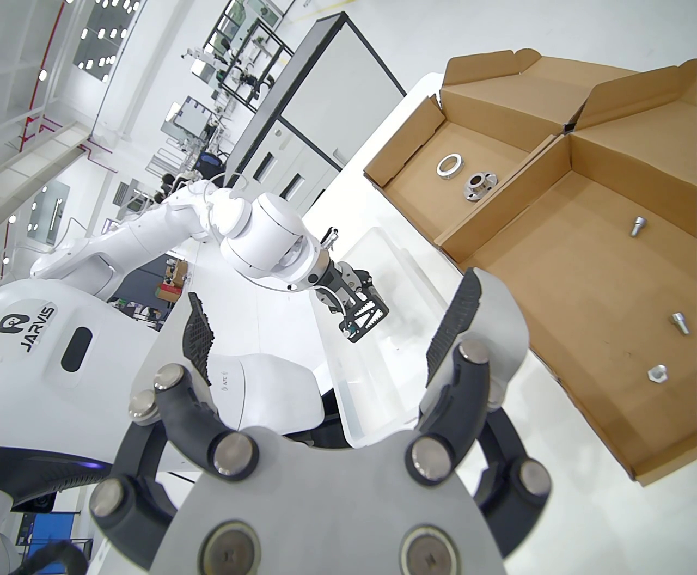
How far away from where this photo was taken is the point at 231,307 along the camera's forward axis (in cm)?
325.4

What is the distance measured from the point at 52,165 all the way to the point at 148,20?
10.069ft

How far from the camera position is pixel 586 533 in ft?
0.69

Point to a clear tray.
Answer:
[352, 380]

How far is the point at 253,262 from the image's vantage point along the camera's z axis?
0.34 metres

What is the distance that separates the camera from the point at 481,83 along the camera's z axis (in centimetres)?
49.8

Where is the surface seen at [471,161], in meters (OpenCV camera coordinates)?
(0.264, -0.223, 0.477)

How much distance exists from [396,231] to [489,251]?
0.21 metres

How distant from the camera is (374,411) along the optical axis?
435mm

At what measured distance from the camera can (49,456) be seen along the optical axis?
0.909 feet

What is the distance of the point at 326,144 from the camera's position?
1.05 m

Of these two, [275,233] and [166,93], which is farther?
[166,93]

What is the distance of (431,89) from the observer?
2.135 feet

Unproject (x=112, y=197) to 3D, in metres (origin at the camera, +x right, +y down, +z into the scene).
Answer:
(-4.449, -1.680, 5.203)

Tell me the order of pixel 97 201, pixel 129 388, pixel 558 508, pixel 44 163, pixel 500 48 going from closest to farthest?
1. pixel 558 508
2. pixel 129 388
3. pixel 500 48
4. pixel 44 163
5. pixel 97 201

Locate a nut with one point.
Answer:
(658,375)

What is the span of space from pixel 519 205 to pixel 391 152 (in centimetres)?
32.4

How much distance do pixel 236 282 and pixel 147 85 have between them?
447.7 cm

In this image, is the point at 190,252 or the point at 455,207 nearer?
the point at 455,207
